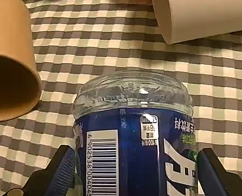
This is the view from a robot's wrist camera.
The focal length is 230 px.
How far away from the viewer does the blue-labelled plastic cup seen at 136,181 sit? Measure in m. -> 0.090m.
How far away from the viewer does pixel 39,82 sit? Measure in m. -> 0.157m.
How far away from the viewer does pixel 88,99 sit? Measure in m. -> 0.112m.
How far away from the viewer does pixel 69,176 sit? Measure in m. -> 0.108m.
